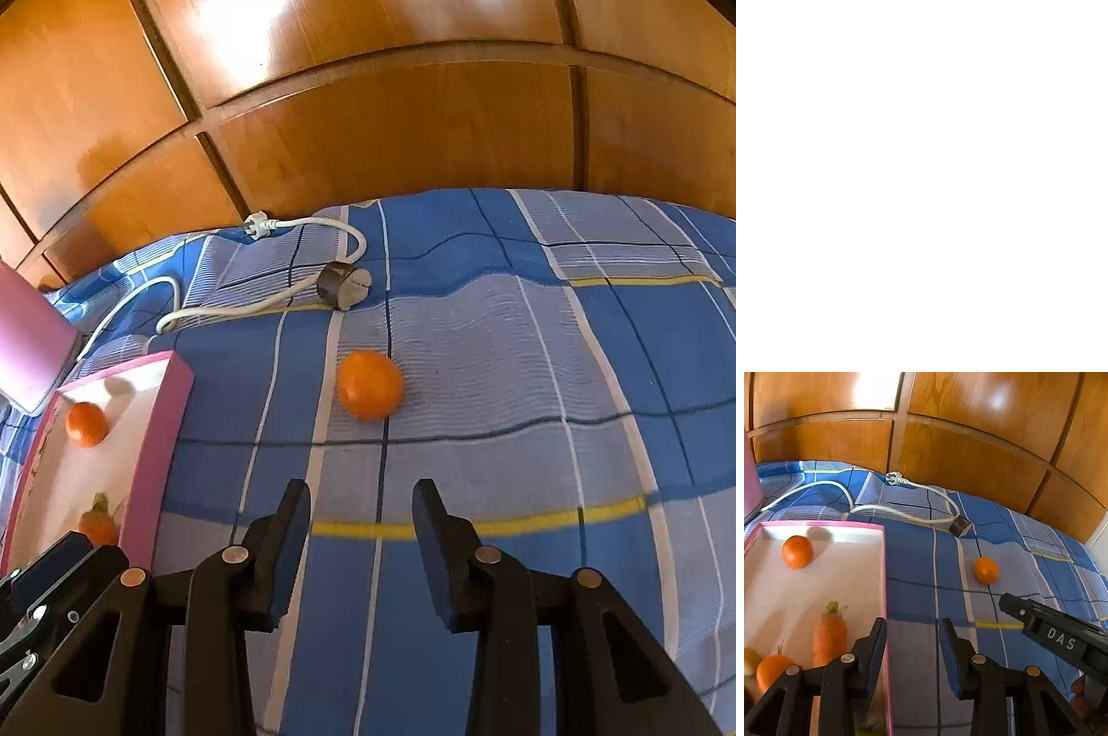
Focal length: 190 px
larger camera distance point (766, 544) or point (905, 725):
Point (766, 544)
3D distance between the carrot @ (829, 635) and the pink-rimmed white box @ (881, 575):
8.1 centimeters
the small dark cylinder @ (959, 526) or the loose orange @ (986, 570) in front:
The loose orange
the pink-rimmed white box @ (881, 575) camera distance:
18.4 centimeters
